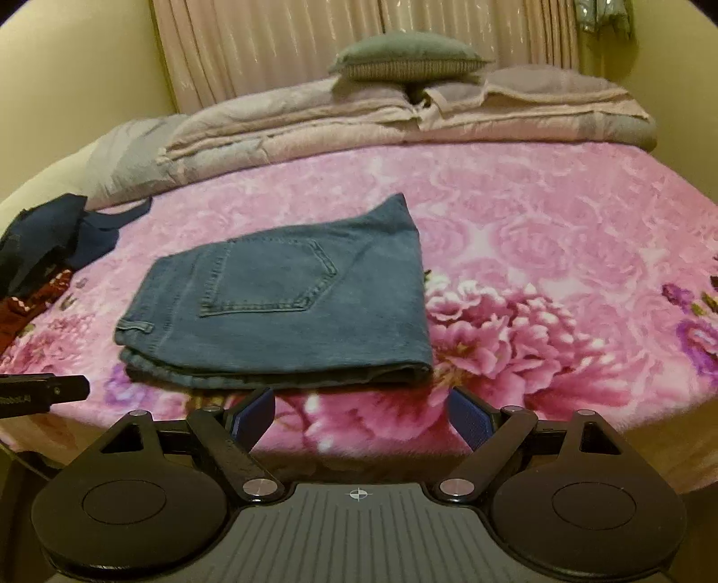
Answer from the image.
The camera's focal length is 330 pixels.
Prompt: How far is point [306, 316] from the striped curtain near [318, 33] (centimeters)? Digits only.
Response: 193.8

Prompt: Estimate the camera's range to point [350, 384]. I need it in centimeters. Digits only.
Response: 26.4

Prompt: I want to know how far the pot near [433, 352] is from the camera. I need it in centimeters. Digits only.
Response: Pot not found

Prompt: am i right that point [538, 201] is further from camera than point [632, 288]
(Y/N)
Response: Y

